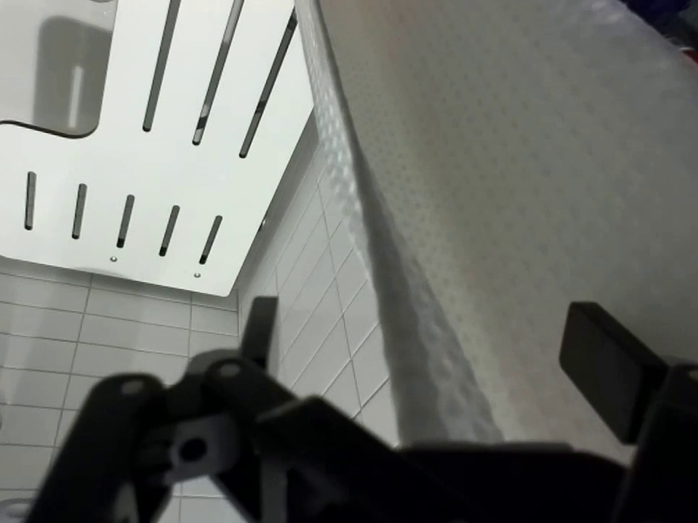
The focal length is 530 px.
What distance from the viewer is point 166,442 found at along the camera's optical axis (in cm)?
10.7

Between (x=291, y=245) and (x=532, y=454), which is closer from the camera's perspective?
(x=532, y=454)

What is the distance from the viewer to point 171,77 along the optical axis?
894mm

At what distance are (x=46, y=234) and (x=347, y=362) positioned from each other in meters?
0.708

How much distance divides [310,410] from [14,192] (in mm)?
1134

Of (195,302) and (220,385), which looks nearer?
(220,385)

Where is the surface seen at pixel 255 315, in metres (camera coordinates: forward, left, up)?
(0.139, 0.025, -0.014)

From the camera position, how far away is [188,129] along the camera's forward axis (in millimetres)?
966

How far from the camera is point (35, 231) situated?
42.70 inches

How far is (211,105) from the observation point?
0.943 metres

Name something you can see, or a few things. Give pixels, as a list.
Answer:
- shower curtain [558, 168]

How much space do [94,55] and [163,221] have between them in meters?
0.589

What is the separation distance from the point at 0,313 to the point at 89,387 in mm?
260

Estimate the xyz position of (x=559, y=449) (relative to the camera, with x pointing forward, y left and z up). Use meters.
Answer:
(0.097, -0.037, -0.033)

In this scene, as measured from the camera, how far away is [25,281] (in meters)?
1.180

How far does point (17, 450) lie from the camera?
92.4cm

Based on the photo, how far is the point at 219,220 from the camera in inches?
44.30

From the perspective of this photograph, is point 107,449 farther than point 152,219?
No
